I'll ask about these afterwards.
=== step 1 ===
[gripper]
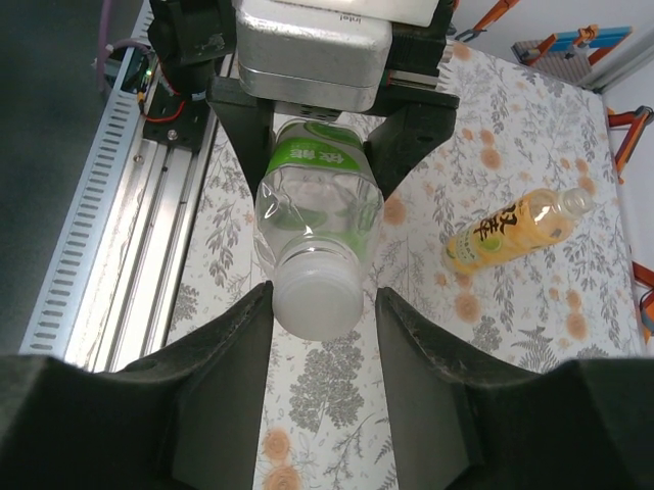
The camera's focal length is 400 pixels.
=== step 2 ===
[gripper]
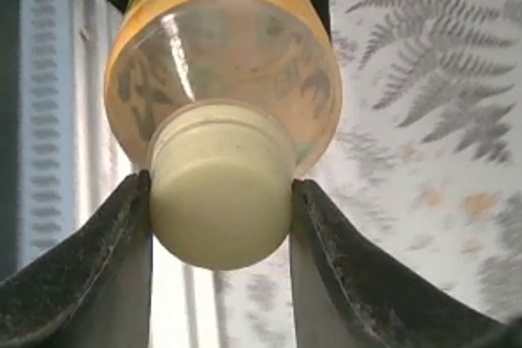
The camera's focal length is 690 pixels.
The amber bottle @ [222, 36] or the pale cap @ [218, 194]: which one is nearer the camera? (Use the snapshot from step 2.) the pale cap
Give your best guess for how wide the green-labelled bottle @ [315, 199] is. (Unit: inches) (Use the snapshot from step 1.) approximately 2.1in
